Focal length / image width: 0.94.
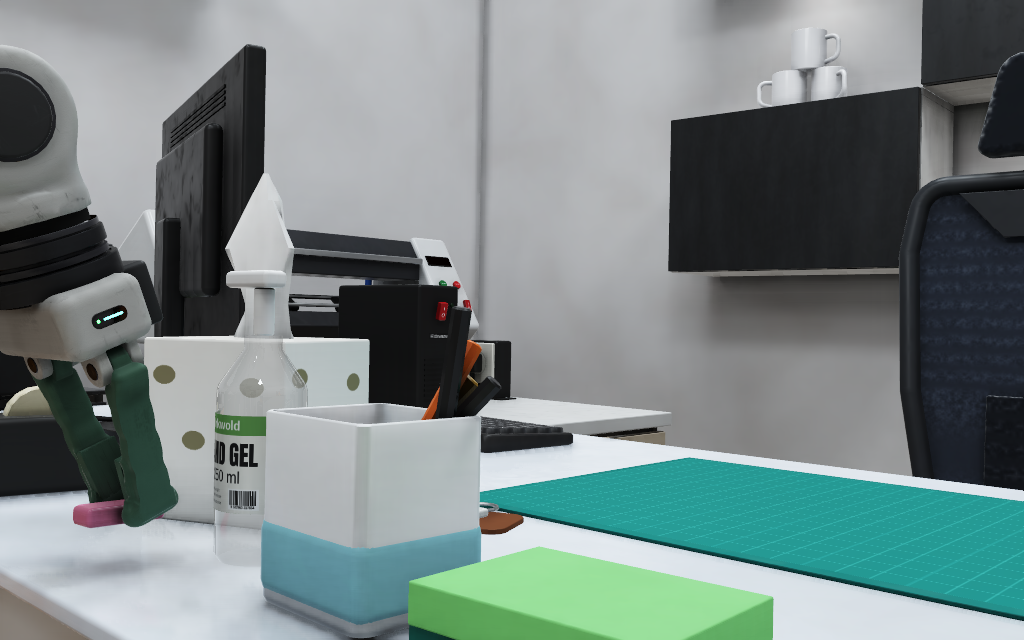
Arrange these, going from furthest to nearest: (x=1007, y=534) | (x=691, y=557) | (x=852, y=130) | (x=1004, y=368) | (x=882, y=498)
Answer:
(x=852, y=130), (x=1004, y=368), (x=882, y=498), (x=1007, y=534), (x=691, y=557)

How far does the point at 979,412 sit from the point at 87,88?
189.7cm

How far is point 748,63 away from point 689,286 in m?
0.61

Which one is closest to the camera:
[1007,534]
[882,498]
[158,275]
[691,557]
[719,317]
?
[691,557]

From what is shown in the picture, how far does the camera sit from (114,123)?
2.19m

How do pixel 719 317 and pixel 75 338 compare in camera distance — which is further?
pixel 719 317

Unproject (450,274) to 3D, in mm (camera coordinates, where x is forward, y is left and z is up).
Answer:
(2460, 157, 116)

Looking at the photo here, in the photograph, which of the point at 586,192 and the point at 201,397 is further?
the point at 586,192

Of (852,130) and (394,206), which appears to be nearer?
(852,130)

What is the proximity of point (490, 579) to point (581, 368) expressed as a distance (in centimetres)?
252.4

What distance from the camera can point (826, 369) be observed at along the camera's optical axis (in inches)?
93.62

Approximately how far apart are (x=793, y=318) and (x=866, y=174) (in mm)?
476

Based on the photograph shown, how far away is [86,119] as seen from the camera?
7.019ft

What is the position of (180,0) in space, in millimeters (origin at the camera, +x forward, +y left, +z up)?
(2309, 796, 767)

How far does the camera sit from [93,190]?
84.80 inches

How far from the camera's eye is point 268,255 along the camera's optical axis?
68.9 centimetres

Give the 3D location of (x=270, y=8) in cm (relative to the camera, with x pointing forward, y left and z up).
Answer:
(250.5, 62.9, 81.1)

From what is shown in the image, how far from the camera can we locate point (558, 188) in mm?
2926

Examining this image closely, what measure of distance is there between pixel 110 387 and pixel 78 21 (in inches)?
75.95

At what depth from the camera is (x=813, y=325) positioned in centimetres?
240.1

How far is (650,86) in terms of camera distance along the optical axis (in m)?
2.72

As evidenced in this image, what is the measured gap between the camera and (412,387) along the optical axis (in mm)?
1677

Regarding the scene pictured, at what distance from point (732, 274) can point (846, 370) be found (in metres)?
0.36
